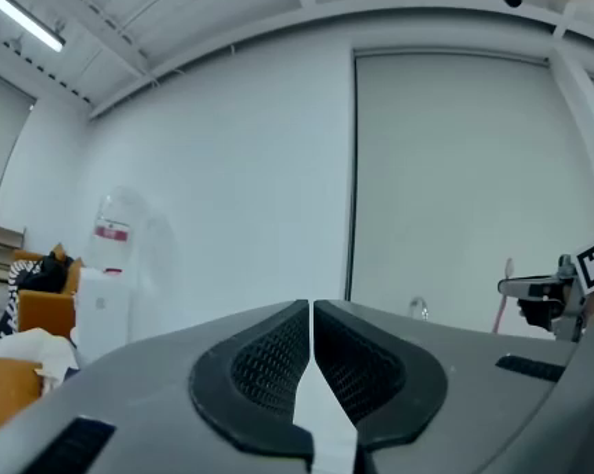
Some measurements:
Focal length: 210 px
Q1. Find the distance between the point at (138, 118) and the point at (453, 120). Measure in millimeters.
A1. About 2740 millimetres.

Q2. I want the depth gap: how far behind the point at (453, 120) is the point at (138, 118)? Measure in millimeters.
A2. About 828 millimetres.

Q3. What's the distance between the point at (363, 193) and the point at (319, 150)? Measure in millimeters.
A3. About 302 millimetres.

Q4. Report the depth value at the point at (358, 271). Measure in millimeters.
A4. About 939 millimetres.

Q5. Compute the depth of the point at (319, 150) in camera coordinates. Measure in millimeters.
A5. About 909 millimetres.

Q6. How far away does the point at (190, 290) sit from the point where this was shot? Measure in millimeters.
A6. About 1036 millimetres.

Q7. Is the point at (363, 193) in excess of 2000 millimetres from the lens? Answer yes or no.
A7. No.

